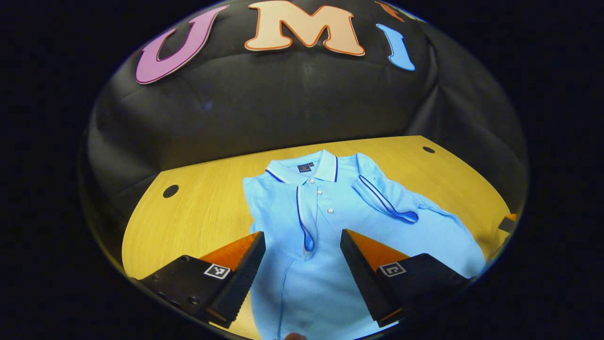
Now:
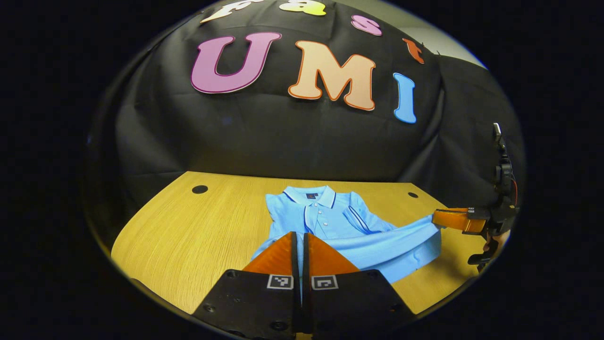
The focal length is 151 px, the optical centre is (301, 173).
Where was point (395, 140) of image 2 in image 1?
[396, 89]
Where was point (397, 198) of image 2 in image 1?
[414, 155]
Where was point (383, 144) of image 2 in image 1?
[383, 94]
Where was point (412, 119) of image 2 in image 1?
[411, 66]
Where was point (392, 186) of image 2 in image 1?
[403, 141]
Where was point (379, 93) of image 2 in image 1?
[366, 40]
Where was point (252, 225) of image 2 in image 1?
[228, 231]
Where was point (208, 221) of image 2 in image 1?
[179, 233]
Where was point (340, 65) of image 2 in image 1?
[310, 14]
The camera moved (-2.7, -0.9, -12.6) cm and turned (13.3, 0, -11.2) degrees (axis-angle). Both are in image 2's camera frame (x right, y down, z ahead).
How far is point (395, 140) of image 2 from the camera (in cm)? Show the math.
In image 1: (396, 89)
Lens distortion: too large to triangulate
Depth by eye ≈ 56.6 cm
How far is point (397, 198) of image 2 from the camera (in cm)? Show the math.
In image 1: (414, 155)
Lens distortion: too large to triangulate
Depth by eye ≈ 47.5 cm
